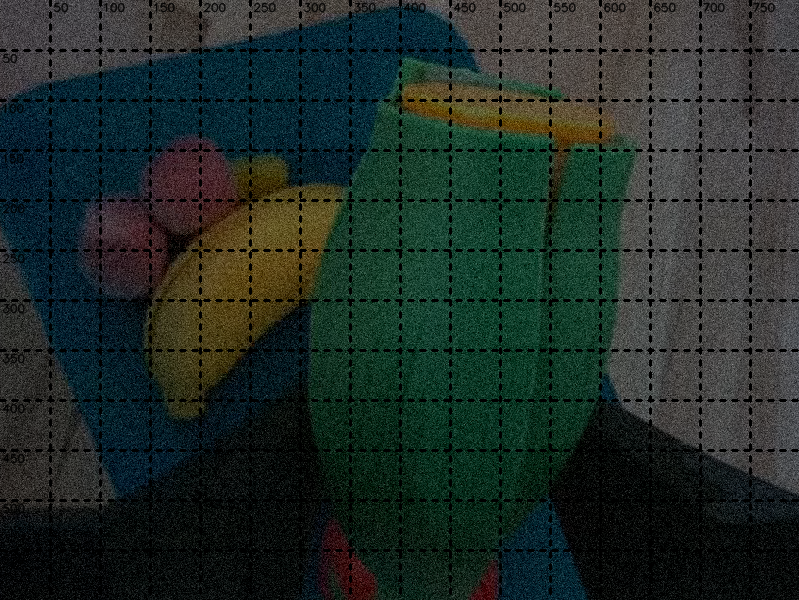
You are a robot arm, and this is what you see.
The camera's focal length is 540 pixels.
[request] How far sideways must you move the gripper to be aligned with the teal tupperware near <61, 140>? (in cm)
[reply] Left by 10.6 centimetres.
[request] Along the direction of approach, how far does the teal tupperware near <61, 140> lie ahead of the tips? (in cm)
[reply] 7.0 centimetres.
